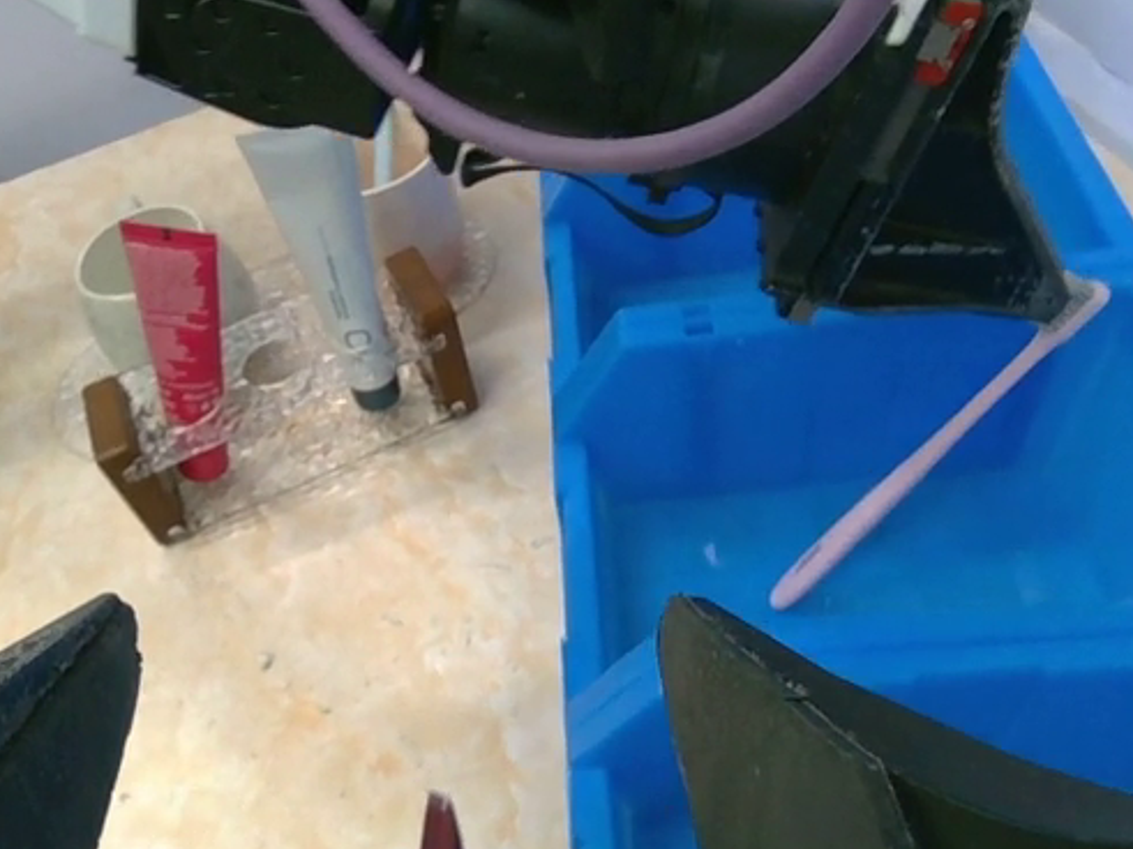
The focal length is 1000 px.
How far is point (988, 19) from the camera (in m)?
0.23
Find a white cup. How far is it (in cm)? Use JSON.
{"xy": [107, 294], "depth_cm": 56.7}
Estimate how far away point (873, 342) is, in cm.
41.6
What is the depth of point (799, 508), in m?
0.47
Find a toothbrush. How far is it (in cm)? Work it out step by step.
Position in the image: (866, 513)
Endpoints: (773, 607), (1096, 284)
Apparent span = sqrt((1096 - 773)**2 + (607 - 284)**2) = 457 px
Actual span ~ 17.9 cm
Distance from the camera = focal length * actual span / apparent span = 1000 * 17.9 / 457 = 39.2 cm
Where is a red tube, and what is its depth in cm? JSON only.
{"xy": [174, 254], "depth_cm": 44.5}
